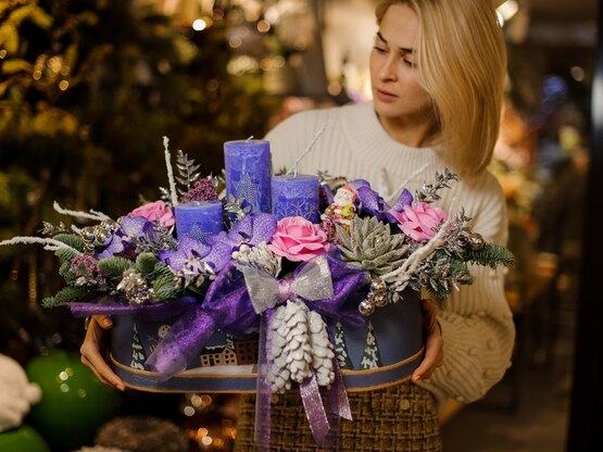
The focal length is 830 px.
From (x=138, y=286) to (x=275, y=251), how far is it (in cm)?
22

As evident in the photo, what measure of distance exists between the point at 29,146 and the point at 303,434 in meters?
1.15

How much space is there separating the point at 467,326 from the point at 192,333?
73 centimetres

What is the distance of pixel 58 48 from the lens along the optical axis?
2.39 metres

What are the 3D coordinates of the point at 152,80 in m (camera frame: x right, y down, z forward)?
(-0.53, -0.52, 2.96)

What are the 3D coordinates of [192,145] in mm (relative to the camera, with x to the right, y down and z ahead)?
(-403, -301, 3064)

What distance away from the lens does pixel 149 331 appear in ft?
4.33

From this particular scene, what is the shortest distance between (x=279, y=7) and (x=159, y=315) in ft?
12.7

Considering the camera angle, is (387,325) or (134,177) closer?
(387,325)

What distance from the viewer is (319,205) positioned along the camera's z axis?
148 cm

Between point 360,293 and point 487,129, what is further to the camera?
point 487,129

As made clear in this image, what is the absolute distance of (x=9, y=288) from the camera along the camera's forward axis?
2.19 m

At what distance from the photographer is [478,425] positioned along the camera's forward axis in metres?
3.92

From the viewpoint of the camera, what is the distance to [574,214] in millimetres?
6728

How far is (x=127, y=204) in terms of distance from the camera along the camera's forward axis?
8.77 feet

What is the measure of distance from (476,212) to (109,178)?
4.12ft

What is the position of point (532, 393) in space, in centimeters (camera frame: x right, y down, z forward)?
(122, 89, 438)

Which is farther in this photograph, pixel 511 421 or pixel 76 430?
pixel 511 421

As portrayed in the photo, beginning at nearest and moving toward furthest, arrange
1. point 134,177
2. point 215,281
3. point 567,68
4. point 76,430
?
point 215,281 < point 76,430 < point 134,177 < point 567,68

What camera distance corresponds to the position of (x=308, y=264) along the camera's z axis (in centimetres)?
127

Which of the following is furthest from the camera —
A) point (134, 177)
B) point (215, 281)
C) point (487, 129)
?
point (134, 177)

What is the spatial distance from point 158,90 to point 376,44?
4.92 ft

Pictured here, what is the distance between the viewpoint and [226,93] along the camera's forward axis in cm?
331
